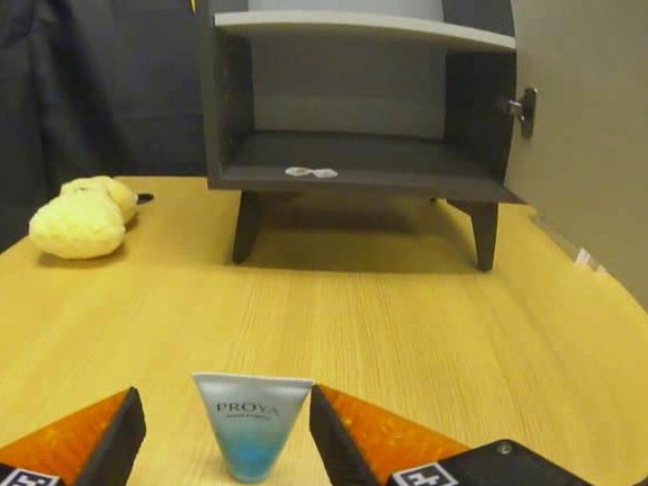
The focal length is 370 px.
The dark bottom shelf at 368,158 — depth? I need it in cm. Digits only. 48.0
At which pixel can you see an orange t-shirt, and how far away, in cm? not in view
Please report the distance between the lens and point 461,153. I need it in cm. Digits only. 53.1
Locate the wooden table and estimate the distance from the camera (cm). 424,326, 36.4cm
